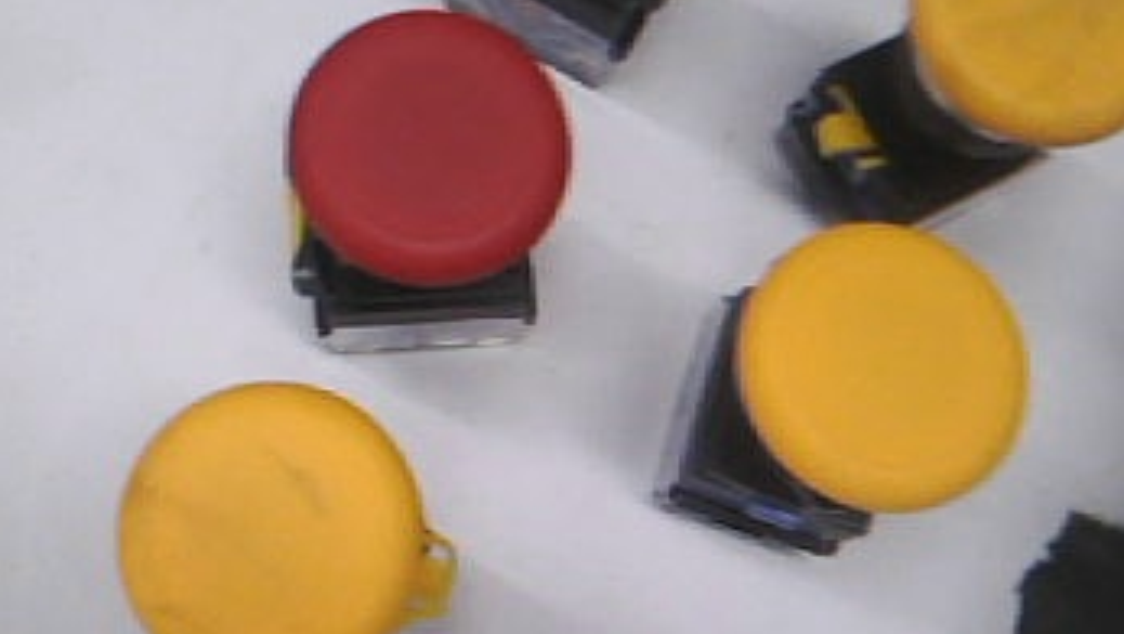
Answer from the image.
Question: If a laser pointer's dot moved from the red button at (x=427, y=138) to the yellow button at (x=881, y=369) on a screen displaying this picture, would it travel left or right?
Answer: Right

Question: If the red button at (x=427, y=138) slides right in the image, does the sideways gap between it and the yellow button at (x=881, y=369) get smaller?
Answer: Yes

